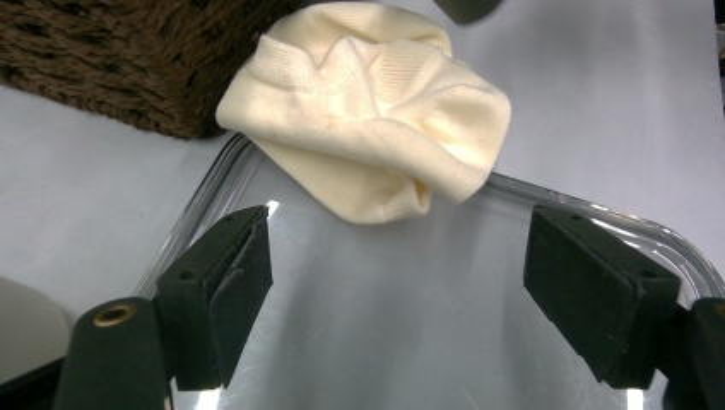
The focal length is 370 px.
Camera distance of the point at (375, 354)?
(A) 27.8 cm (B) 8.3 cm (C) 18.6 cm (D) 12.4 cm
D
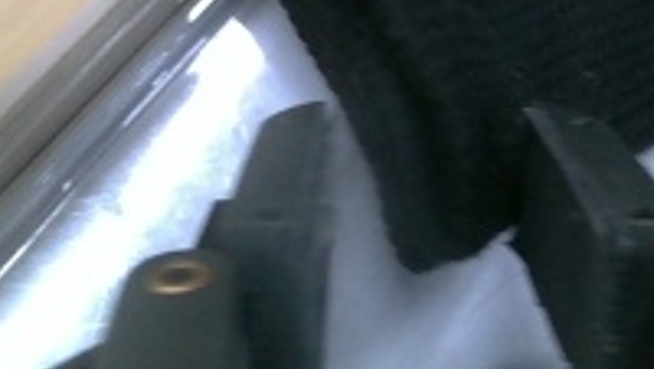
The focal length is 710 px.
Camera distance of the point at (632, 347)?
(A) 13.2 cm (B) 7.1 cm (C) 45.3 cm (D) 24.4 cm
B
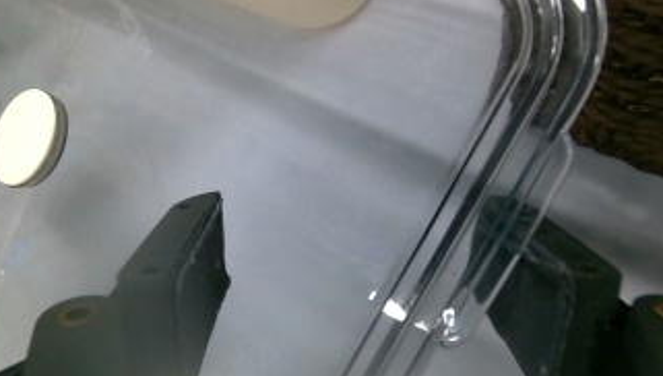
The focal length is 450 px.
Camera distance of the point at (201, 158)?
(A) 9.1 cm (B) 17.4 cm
B
